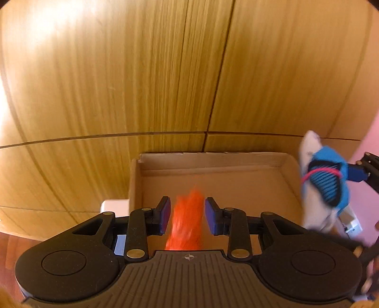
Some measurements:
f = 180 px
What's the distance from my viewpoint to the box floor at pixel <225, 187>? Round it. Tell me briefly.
Measured from the camera, the box floor at pixel <225, 187> is 12 in away.
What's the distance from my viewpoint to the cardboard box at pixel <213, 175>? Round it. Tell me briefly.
Measured from the camera, the cardboard box at pixel <213, 175> is 12 in away.
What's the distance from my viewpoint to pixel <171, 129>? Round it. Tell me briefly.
Measured from the camera, pixel <171, 129> is 11 in away.
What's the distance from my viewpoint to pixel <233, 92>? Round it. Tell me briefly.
Measured from the camera, pixel <233, 92> is 10 in away.
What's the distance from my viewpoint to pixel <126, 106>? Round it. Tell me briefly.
Measured from the camera, pixel <126, 106> is 9 in away.
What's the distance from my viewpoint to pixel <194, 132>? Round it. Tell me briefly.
Measured from the camera, pixel <194, 132> is 12 in away.
